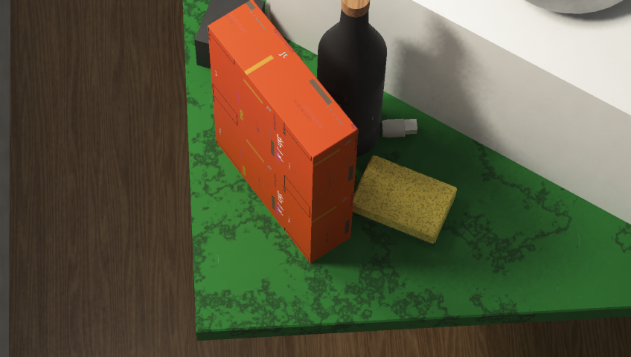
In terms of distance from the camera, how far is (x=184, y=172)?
3072 millimetres

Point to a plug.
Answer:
(399,127)

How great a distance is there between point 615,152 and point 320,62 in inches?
13.32

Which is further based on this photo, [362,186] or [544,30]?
[362,186]

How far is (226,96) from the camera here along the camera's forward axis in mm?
2108

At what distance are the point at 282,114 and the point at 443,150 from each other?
0.344 metres

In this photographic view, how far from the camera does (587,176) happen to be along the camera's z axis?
2.186m

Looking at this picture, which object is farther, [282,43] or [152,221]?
[152,221]

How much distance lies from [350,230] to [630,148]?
334mm

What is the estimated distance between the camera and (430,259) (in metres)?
2.199

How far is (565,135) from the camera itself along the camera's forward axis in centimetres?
213.7

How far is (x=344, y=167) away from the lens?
2027mm

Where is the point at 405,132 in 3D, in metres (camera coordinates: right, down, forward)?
(0.106, -0.055, 2.256)

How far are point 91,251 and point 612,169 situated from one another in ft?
3.641

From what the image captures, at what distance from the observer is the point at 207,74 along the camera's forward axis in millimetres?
2301

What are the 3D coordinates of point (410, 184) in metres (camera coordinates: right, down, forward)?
(0.109, 0.006, 2.210)

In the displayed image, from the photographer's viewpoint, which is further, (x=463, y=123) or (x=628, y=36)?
(x=463, y=123)

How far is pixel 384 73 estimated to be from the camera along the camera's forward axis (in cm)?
212.4

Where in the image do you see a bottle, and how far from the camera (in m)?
(355, 70), 2.077 m
